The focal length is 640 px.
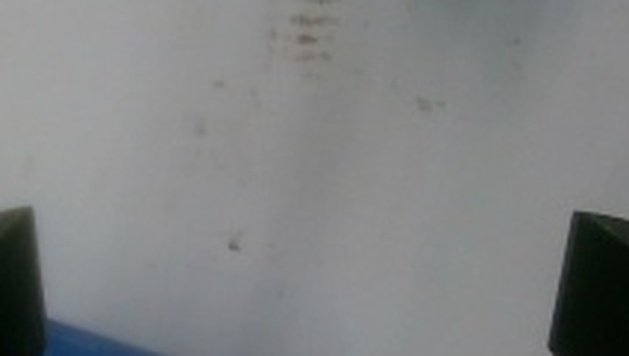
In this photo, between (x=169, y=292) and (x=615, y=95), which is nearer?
(x=615, y=95)

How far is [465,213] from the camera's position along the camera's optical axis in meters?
0.389

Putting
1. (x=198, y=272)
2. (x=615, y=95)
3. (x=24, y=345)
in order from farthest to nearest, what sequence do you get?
(x=198, y=272)
(x=615, y=95)
(x=24, y=345)

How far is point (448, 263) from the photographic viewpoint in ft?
1.283

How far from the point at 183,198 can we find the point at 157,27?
0.365ft

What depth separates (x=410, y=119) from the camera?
1.285ft

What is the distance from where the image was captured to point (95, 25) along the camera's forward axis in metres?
0.415

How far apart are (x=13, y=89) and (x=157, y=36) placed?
11.1cm

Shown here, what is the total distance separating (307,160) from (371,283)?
0.086 m

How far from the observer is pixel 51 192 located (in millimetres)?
423

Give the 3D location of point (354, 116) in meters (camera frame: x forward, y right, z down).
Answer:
(0.396, 0.022, -0.037)

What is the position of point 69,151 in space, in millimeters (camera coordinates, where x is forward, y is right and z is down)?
(420, -167, -18)

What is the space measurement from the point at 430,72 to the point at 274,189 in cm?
11.6

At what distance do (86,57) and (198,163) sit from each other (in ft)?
0.344

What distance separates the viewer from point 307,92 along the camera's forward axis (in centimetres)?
39.9

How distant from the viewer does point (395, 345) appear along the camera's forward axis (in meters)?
0.396

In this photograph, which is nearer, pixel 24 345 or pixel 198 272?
pixel 24 345

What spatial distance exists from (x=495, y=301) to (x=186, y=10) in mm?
260

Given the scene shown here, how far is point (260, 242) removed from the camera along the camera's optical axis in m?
0.405

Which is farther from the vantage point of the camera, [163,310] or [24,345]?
[163,310]

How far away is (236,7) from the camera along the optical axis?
0.403 meters

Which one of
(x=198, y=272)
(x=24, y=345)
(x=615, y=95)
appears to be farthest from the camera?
(x=198, y=272)

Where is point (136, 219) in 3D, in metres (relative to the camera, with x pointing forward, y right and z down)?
(0.415, -0.119, 0.027)
